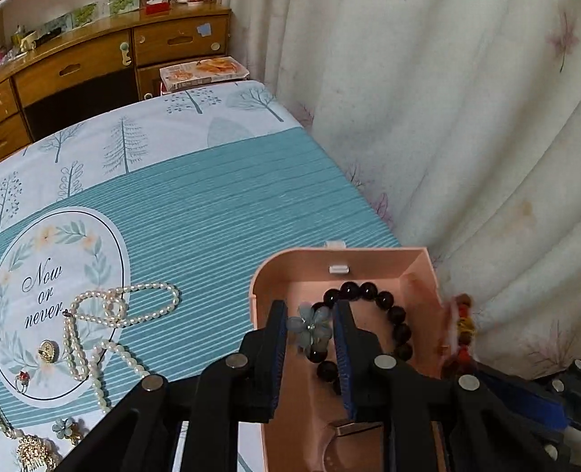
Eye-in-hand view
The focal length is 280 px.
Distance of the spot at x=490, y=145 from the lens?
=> 19.9 centimeters or so.
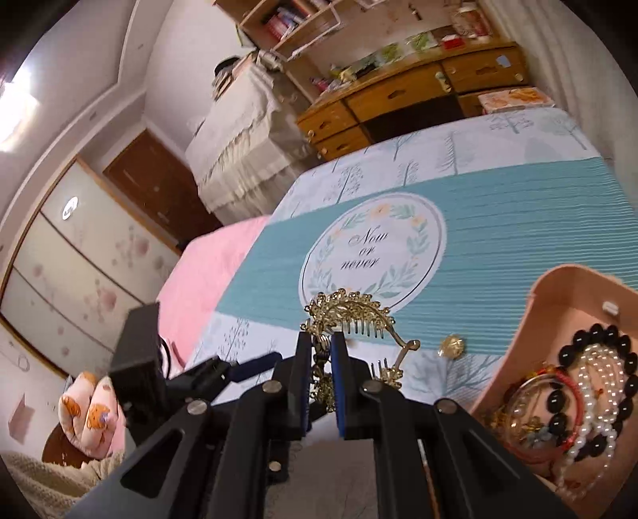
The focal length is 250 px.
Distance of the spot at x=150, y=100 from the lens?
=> 188.7 centimeters or so.
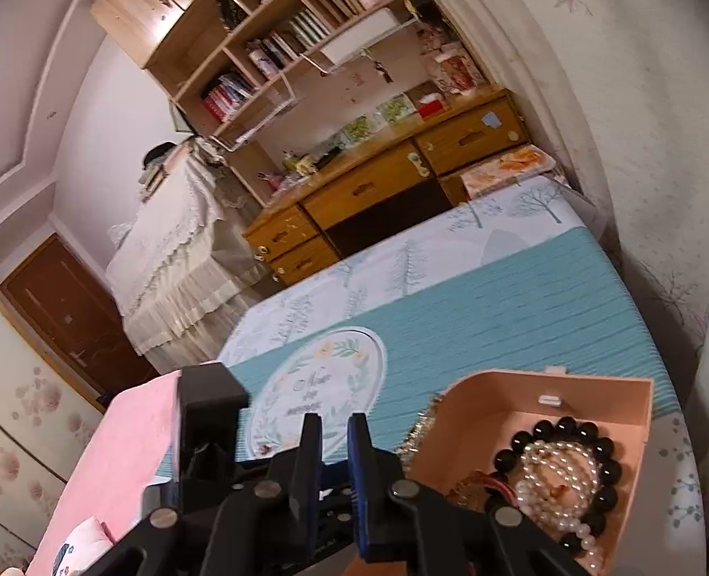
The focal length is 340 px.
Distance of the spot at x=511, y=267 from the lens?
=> 33.1 centimeters or so.
